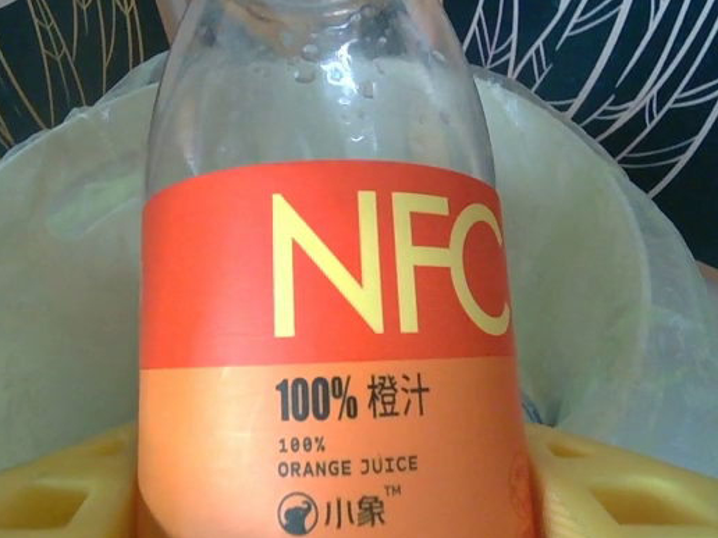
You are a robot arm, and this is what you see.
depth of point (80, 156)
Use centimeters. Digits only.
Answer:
26.0
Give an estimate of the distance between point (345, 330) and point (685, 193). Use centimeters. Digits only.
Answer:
40.2
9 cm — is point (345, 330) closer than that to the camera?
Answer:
yes
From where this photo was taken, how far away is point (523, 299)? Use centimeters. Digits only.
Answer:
27.7
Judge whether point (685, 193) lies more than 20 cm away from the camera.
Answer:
yes
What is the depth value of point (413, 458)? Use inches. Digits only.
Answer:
2.5
